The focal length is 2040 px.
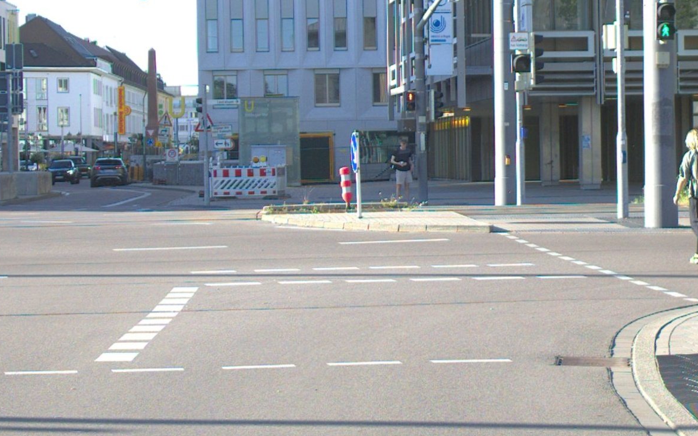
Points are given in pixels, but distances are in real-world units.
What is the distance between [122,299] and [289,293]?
167 cm

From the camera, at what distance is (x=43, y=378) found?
12.8 m

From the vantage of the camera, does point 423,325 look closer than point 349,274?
Yes

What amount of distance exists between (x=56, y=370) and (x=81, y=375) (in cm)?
28

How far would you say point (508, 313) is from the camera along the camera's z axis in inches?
680

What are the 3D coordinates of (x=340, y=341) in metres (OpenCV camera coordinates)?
(-0.06, 0.89, 14.90)

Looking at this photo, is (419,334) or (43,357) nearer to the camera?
(43,357)

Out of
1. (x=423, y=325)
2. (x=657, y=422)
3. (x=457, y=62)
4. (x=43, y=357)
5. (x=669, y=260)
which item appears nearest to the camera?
(x=657, y=422)

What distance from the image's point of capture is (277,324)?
1643cm

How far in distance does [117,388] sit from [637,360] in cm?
368

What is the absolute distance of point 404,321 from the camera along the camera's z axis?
16473 mm

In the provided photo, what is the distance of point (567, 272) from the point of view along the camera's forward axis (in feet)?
72.3

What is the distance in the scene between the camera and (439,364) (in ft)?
44.4

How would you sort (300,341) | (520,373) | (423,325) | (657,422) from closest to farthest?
(657,422) < (520,373) < (300,341) < (423,325)

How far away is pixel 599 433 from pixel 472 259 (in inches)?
534

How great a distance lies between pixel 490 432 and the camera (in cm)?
1033

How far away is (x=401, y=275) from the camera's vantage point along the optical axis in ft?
71.5

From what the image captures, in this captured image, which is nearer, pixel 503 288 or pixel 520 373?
pixel 520 373

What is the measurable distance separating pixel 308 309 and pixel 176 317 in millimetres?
1299

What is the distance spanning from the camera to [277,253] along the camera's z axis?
987 inches

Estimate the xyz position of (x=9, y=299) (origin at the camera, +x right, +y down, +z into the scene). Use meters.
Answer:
(-3.21, 0.76, 19.38)

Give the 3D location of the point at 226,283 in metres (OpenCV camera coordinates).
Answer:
(-1.24, 0.66, 20.62)

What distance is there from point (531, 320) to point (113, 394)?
539cm
